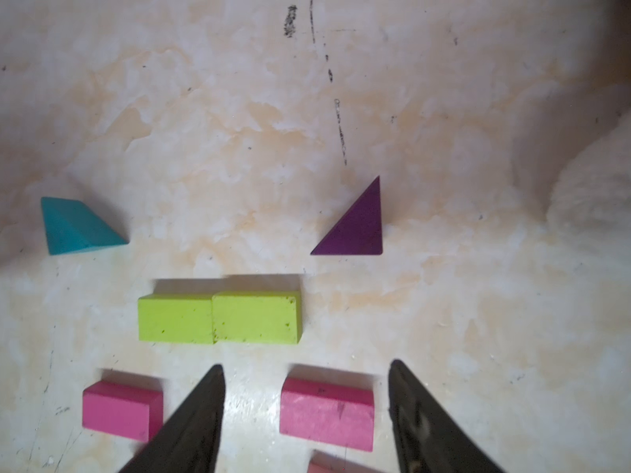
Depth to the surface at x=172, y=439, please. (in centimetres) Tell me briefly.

Depth: 6.5 cm.

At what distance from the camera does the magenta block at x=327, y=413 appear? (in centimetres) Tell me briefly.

I'd say 16.9 cm.

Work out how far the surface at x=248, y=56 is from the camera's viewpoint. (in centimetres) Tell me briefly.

Looks like 18.7 cm.

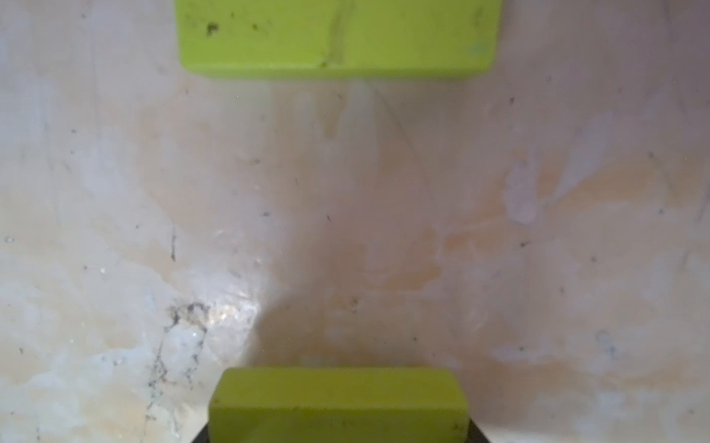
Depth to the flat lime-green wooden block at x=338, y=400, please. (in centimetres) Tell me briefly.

Depth: 7.9 cm.

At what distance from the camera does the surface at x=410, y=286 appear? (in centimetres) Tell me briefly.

I'd say 9.3 cm.

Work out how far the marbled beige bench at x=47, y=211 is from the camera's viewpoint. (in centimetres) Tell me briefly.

Looks like 8.9 cm.

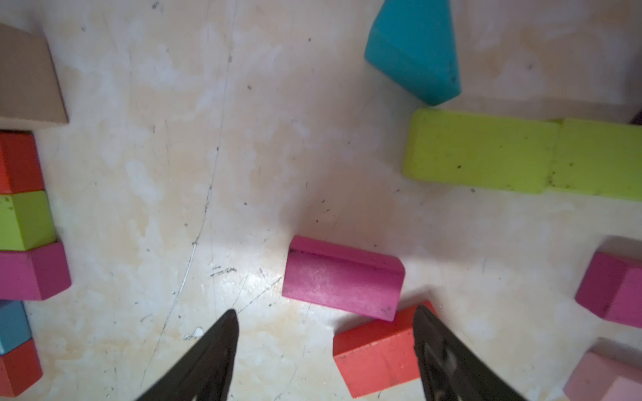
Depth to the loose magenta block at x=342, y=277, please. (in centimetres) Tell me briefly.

Depth: 11.4 cm.

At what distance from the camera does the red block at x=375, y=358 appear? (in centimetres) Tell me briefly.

I'd say 12.2 cm.

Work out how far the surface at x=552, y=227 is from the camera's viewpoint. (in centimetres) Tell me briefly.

Looks like 11.7 cm.

